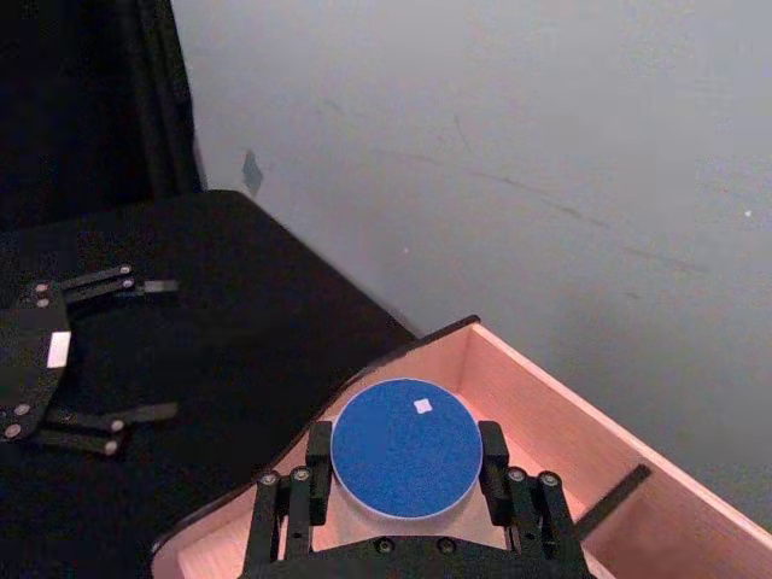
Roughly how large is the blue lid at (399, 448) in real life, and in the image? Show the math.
Actual span ≈ 4.6 cm
Opposite edges: (332, 448), (481, 448)
Apparent span = 481 - 332 = 149 px
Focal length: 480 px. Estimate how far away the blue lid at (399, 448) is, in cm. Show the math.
Depth = focal length × actual span / apparent span = 480 × 4.6 / 149 = 14.8 cm
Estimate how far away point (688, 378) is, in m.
0.270
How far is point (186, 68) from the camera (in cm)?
75.5
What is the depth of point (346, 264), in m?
0.552
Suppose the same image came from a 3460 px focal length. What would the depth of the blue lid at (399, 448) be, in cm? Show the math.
Depth = focal length × actual span / apparent span = 3460 × 4.6 / 149 = 106.8 cm
